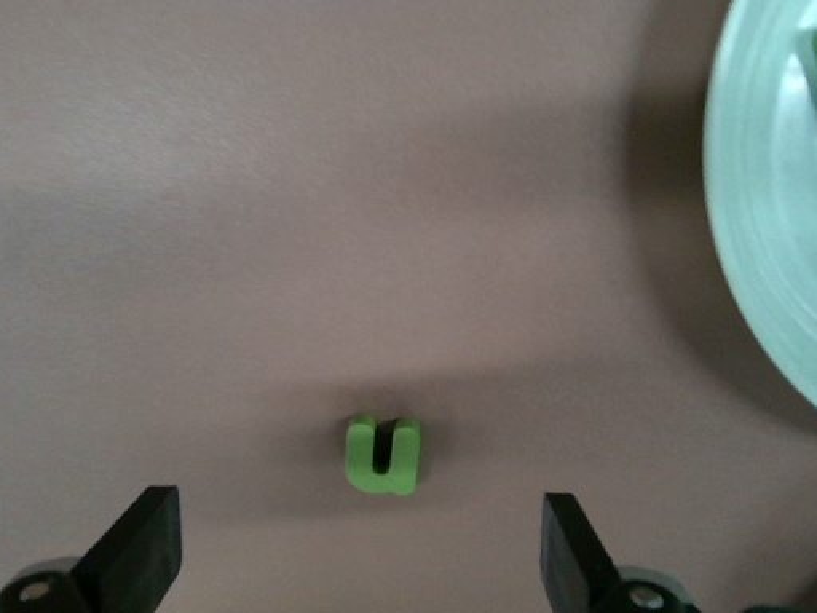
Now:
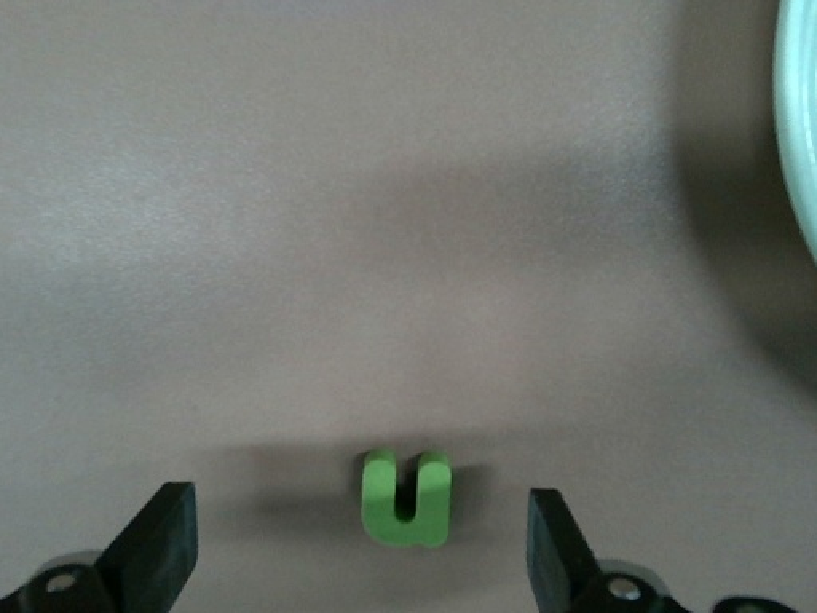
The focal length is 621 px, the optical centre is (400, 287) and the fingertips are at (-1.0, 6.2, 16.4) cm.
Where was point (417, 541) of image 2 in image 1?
[389, 490]
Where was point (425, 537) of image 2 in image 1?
[396, 486]
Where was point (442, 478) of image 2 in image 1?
[413, 439]
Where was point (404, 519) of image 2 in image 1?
[380, 471]
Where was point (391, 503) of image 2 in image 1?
[370, 458]
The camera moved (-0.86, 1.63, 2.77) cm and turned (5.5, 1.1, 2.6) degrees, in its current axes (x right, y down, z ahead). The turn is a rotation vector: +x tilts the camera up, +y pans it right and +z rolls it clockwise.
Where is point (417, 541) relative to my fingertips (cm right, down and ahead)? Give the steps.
Same point in image 1: (389, 490)
Lens distortion: small
Corrected for the turn = (389, 490) rotated by (-5.5, -1.1, -2.6) degrees = (387, 559)
Parallax in x = 387 - 417 = -30 px
Pixels from centre = 387 - 400 = -13 px
Depth = (focal length * move right - pixels from centre * move ahead) / parallax = (621 * (-0.86) - (-13) * 2.77) / (-30) = (-534.06 - (-36.01)) / (-30) = -498.05 / (-30) = 16.6 cm
Right of the camera = (x - centre x) * depth / focal length = (417 - 400) * 16.6 / 621 = 0.5 cm
Down from the camera = (y - centre y) * depth / focal length = (541 - 287) * 16.6 / 621 = 6.8 cm
From the fingertips = (right, down, depth) - fingertips = (0.5, 6.8, 16.6) - (-1.0, 6.2, 16.4) = (1.5, 0.6, 0.2) cm
Would the fingertips close on that exact spot? yes
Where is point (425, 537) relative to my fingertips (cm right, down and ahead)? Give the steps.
Same point in image 1: (396, 486)
Lens distortion: small
Corrected for the turn = (396, 486) rotated by (-5.5, -1.1, -2.6) degrees = (394, 554)
Parallax in x = 394 - 425 = -31 px
Pixels from centre = 394 - 400 = -6 px
Depth = (focal length * move right - pixels from centre * move ahead) / parallax = (621 * (-0.86) - (-6) * 2.77) / (-31) = (-534.06 - (-16.62)) / (-31) = -517.44 / (-31) = 16.7 cm
Right of the camera = (x - centre x) * depth / focal length = (425 - 400) * 16.7 / 621 = 0.7 cm
Down from the camera = (y - centre y) * depth / focal length = (537 - 287) * 16.7 / 621 = 6.7 cm
From the fingertips = (right, down, depth) - fingertips = (0.7, 6.7, 16.7) - (-1.0, 6.2, 16.4) = (1.7, 0.5, 0.3) cm
Would the fingertips close on that exact spot? yes
